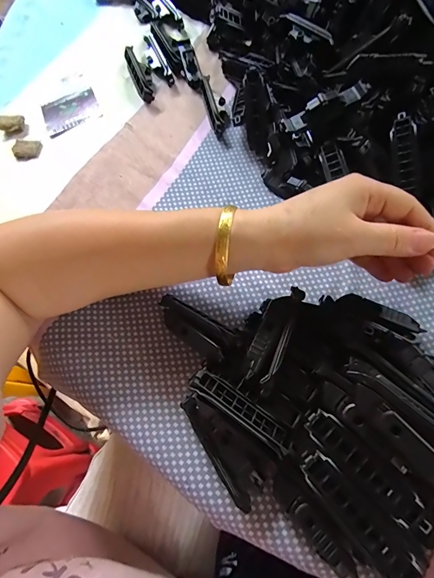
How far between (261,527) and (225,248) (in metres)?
0.184

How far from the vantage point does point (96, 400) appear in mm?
262

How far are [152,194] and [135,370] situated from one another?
16.9 centimetres

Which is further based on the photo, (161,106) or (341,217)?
(161,106)

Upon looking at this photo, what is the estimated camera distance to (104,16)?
1.454ft

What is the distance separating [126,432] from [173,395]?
4.3cm

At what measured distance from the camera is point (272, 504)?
9.04 inches

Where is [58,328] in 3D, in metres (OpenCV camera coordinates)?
(-0.131, 0.032, 0.282)

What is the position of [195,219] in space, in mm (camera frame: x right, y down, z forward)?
(-14, -45, 221)

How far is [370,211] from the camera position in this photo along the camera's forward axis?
22.2 centimetres

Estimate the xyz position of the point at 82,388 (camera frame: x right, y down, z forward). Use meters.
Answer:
(-0.105, 0.078, 0.266)

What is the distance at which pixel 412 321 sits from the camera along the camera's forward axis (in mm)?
259

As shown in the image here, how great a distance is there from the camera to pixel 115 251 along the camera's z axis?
236mm

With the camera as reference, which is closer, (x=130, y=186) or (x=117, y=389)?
(x=117, y=389)

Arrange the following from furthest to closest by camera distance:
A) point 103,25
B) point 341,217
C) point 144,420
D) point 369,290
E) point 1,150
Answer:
point 103,25 → point 1,150 → point 369,290 → point 144,420 → point 341,217

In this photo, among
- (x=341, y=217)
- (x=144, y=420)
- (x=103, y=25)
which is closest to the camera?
(x=341, y=217)

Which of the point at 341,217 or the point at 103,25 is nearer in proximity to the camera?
the point at 341,217

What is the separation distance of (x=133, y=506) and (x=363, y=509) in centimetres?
21.4

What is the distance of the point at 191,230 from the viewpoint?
0.222 meters

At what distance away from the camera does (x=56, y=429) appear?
912mm

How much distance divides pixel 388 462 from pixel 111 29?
53.3cm

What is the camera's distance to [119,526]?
12.54 inches

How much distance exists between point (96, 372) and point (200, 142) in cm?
25.0
